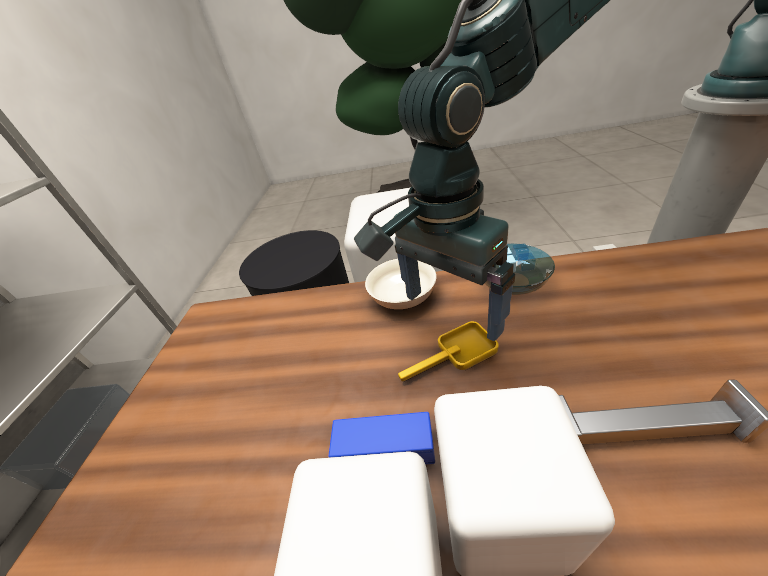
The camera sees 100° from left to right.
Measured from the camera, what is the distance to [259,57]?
2750mm

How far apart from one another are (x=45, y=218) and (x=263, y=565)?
165.4 centimetres

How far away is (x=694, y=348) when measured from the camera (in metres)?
0.365

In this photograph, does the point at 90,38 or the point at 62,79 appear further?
the point at 90,38

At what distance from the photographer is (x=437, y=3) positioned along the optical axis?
104.7cm

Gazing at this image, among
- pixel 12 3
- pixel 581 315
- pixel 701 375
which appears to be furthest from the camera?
pixel 12 3

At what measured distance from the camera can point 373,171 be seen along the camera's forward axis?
324.0 cm

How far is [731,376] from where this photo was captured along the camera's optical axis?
0.334 m

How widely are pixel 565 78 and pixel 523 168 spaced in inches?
38.28

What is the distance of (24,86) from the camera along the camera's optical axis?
1251mm

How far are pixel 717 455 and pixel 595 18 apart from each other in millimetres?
3557

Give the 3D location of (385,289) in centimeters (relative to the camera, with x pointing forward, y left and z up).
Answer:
(52.4, -0.2, -0.2)

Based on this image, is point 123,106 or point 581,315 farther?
point 123,106

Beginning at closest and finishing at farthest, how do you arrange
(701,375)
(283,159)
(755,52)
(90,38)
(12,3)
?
(701,375) < (755,52) < (12,3) < (90,38) < (283,159)

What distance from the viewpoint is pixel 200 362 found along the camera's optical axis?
47.8cm

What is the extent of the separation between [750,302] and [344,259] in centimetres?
181.3

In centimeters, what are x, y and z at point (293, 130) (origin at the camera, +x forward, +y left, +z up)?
(311.2, 87.3, 152.0)

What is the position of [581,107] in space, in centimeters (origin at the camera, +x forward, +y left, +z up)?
(299.0, -183.1, 167.4)

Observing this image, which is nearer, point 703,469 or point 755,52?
point 703,469

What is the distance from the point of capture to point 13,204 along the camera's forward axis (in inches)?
45.96

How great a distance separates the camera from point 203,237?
221.2 centimetres

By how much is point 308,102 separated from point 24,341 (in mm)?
2799

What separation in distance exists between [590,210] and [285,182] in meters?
2.806
